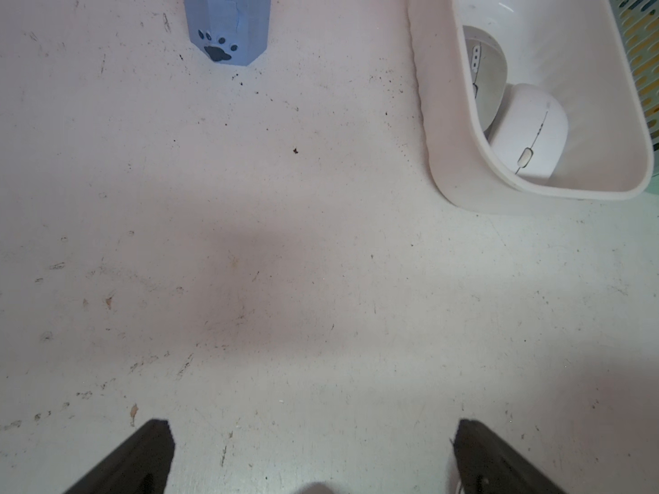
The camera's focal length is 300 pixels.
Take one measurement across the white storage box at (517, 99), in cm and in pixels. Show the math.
Physical size ≈ 16.5 cm
Edge pixels: (422, 113), (633, 83)
Apparent size = √((633 - 422)² + (113 - 83)²) = 213 px
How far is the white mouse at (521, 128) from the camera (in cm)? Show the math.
Physical size ≈ 6.0 cm
Edge pixels: (496, 118), (564, 146)
Apparent size = √((564 - 496)² + (146 - 118)²) = 74 px
Depth = focal length × physical size / apparent size = 300 × 6.0 / 74 = 24.3 cm
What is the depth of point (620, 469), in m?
0.240
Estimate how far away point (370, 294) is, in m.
0.223
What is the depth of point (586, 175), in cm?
26.2
